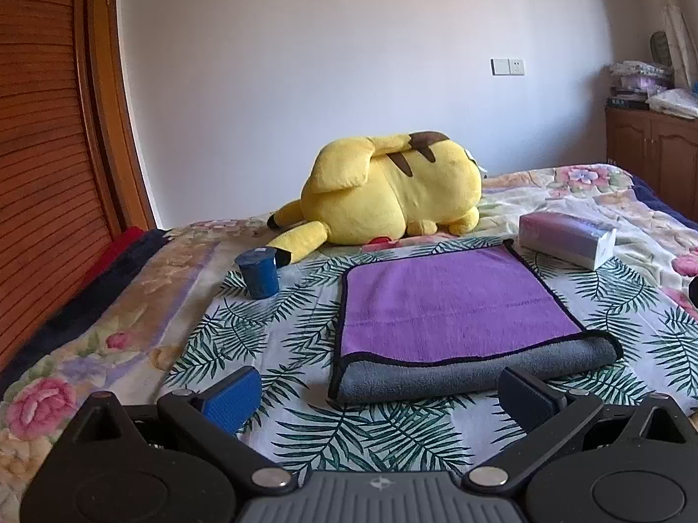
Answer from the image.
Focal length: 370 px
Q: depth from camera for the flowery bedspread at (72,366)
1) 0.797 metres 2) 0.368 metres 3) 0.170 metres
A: 2
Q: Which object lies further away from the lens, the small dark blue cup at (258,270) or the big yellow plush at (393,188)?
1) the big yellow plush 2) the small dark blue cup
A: 1
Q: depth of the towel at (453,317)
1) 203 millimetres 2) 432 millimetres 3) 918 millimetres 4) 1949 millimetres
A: 2
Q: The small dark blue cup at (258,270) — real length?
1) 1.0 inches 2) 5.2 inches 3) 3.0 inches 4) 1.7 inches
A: 3
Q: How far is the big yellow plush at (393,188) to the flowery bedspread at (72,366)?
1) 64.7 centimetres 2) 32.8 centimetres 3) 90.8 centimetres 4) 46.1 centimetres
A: 1
